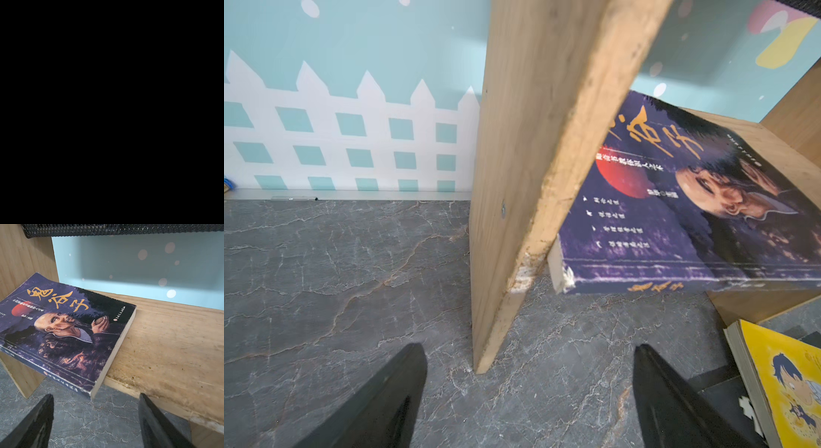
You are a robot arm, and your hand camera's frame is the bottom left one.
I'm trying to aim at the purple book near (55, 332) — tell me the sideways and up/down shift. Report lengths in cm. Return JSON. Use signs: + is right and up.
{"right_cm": -4.7, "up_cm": 1.8}

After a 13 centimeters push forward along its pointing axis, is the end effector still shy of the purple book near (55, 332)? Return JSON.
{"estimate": false}

